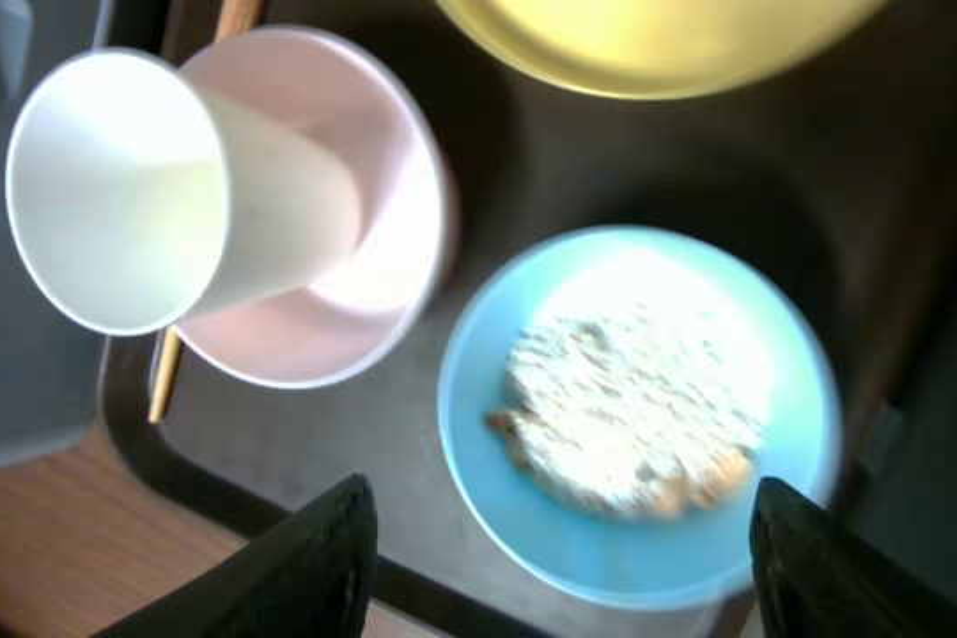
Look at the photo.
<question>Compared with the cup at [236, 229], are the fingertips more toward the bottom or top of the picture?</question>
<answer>Bottom.</answer>
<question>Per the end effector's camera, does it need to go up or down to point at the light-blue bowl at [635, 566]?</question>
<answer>down</answer>
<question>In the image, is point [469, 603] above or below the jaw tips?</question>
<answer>Below.</answer>
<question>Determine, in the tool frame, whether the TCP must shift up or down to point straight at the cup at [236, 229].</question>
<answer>up</answer>
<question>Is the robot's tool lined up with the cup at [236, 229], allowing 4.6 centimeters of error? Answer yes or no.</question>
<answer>No.</answer>
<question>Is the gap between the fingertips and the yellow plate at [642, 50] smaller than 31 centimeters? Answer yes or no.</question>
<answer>Yes.</answer>
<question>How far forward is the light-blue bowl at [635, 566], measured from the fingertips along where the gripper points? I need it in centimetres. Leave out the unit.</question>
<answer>7.3</answer>
